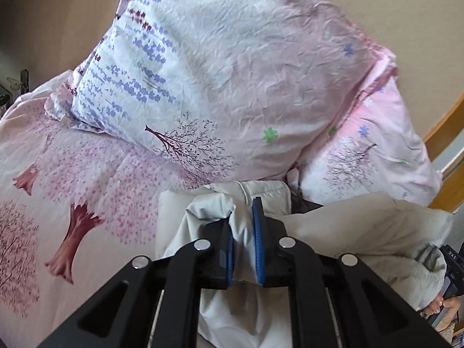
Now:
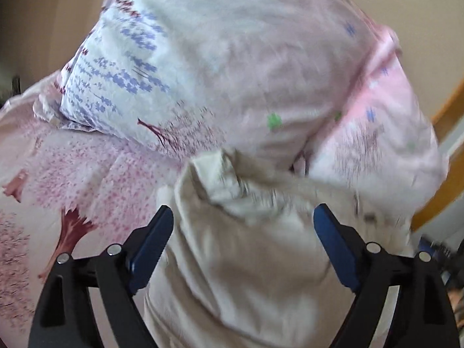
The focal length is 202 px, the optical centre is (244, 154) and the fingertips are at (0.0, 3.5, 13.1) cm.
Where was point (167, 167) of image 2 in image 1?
[170, 171]
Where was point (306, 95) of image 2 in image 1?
[303, 112]
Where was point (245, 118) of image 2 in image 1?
[243, 130]
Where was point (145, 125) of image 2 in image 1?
[152, 131]
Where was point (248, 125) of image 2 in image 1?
[246, 136]
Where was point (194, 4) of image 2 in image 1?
[202, 21]
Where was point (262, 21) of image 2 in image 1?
[264, 41]
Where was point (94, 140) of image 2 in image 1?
[102, 141]
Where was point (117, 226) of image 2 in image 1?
[122, 222]
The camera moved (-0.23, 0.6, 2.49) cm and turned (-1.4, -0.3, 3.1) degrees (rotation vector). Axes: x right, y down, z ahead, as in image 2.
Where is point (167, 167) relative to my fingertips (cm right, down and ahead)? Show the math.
Match in image 1: (170, 171)
Lens distortion: small
Corrected for the turn = (170, 171) rotated by (1.4, 0.3, -3.1) degrees = (172, 170)
Shift in x = 172 - 167 = 5 px, too small to triangulate
Estimated depth ~ 27.6 cm
Right of the camera ~ -11.0 cm
Down from the camera ~ 1.8 cm
From the fingertips = (right, down, depth) - fingertips = (-11.0, 1.8, 27.6) - (0.0, 3.5, 13.1) = (-11.0, -1.7, 14.5) cm
Is that point where the fingertips would close? no
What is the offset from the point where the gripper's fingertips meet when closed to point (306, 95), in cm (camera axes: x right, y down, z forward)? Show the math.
Match in image 1: (303, 112)
Lens distortion: small
Corrected for the turn = (303, 112) rotated by (1.4, 0.3, -3.1) degrees = (302, 104)
Shift in y = 104 - 95 = 9 px, too small to triangulate
Estimated depth ~ 27.9 cm
Right of the camera ~ 9.1 cm
Down from the camera ~ -8.7 cm
From the fingertips = (right, down, depth) - fingertips = (9.1, -8.7, 27.9) - (0.0, 3.5, 13.1) = (9.1, -12.2, 14.8) cm
Is that point where the fingertips would close? no
